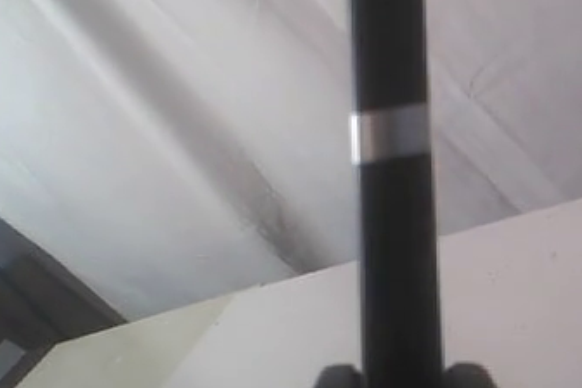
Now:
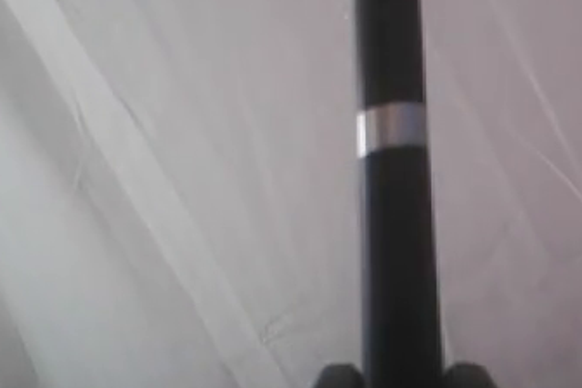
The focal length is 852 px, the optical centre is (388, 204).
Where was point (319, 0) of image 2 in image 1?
out of view
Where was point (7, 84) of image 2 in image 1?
out of view
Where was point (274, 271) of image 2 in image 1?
[467, 25]
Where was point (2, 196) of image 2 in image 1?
[196, 30]
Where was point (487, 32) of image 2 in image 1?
out of view
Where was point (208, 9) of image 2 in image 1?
out of view
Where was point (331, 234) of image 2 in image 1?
out of view
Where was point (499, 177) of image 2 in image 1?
out of view
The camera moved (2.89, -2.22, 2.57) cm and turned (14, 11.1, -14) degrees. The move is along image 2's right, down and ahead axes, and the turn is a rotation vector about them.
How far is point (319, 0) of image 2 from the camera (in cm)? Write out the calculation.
Match in image 1: out of view, so can't triangulate
Estimated depth ~ 50.7 cm
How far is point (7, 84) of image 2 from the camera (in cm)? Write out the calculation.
Match in image 1: out of view, so can't triangulate
Estimated depth ~ 73.5 cm
